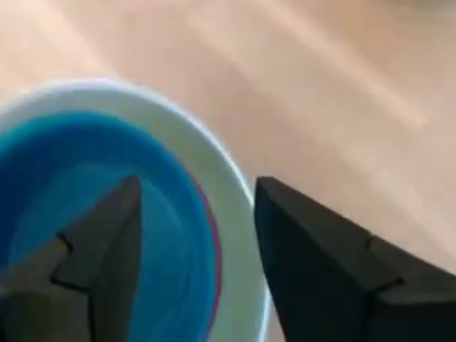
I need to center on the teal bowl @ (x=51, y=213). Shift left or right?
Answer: Hmm, left.
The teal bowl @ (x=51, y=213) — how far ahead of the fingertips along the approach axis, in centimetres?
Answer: Close to 7.7cm.
